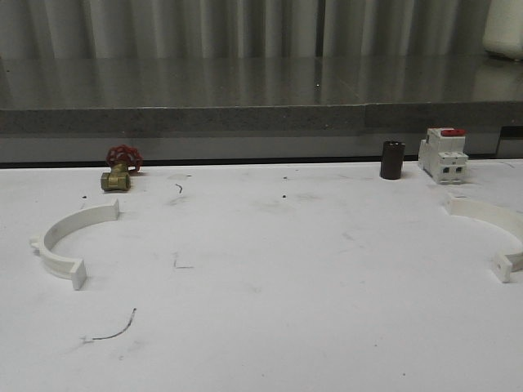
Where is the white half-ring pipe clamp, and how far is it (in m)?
(57, 263), 0.387 m
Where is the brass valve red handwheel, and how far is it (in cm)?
(123, 159), 60.0 cm
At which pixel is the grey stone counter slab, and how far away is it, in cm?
(39, 95), 128.4 cm
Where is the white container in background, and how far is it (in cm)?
(502, 36), 101.7 cm
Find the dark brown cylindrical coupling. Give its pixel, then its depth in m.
(391, 152), 0.576 m
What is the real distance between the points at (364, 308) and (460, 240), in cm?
16.7
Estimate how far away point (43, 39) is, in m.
1.270
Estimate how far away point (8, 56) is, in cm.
122.1
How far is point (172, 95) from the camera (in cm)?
125.7
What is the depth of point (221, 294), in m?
0.366
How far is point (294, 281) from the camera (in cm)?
38.2
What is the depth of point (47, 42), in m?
1.270
